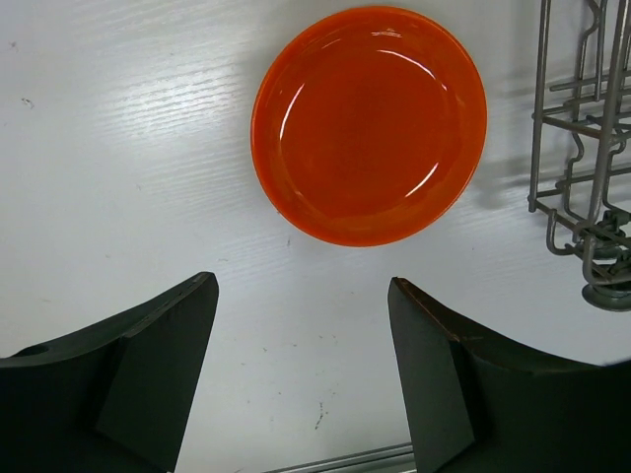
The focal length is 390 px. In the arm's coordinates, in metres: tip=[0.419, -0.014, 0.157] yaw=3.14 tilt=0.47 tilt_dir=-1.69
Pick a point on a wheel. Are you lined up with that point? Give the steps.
Wheel: pixel (598, 290)
Where the gripper would land: (297, 189)
Gap right in the picture ~ 0.183 m
Gap up in the picture ~ -0.046 m
Picture right, in the arm's axes = (cos(yaw), sin(yaw)) = (cos(3.14), sin(3.14)) = (-1.000, 0.002)
Picture up, in the arm's axes = (-sin(yaw), cos(yaw)) = (-0.002, -1.000)
Move = gap right * picture right + gap up * picture up = 0.183 * (-1.000, 0.002) + (-0.046) * (-0.002, -1.000) = (-0.183, 0.046) m
Target = tip + move = (0.419, -0.014) + (-0.183, 0.046) = (0.236, 0.032) m
Length of the move = sqrt((-0.183)**2 + 0.046**2) = 0.189 m
Lined up (within 0.02 m)? 0.189 >= 0.02, so no
